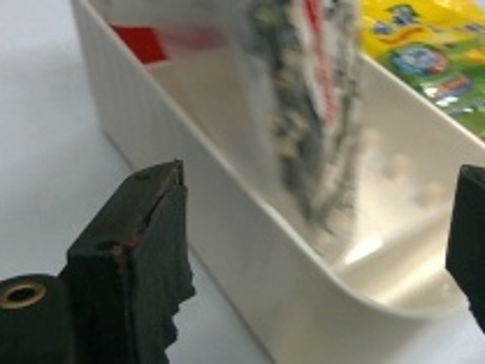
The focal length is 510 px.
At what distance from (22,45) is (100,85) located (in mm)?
128

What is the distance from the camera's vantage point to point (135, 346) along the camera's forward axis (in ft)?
0.24

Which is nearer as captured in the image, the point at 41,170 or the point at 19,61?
the point at 41,170

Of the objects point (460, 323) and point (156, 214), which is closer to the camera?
point (156, 214)

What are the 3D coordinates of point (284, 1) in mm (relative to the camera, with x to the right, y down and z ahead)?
(11, -49, 136)

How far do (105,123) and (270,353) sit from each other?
0.515 feet

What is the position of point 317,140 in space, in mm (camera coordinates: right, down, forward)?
(24, -13, 162)

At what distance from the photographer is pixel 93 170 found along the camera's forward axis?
10.98 inches

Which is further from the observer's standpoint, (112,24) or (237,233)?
(112,24)

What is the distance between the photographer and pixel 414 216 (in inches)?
10.59

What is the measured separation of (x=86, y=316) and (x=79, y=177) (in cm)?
21.3

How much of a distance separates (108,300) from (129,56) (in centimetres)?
15.5

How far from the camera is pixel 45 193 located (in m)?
0.27

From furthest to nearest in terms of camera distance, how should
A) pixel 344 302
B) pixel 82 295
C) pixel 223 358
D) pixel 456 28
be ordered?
pixel 456 28
pixel 223 358
pixel 344 302
pixel 82 295

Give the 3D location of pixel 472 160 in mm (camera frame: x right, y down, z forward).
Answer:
(114, -10, 243)

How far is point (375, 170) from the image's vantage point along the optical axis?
0.29 metres

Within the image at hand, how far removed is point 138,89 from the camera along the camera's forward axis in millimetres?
215

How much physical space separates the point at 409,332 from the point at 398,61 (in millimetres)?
237

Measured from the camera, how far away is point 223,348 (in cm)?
21.4

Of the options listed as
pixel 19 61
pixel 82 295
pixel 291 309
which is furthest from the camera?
pixel 19 61

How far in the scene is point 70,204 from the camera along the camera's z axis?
26.1 centimetres

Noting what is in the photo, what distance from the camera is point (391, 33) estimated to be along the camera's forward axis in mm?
384

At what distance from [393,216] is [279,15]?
163mm
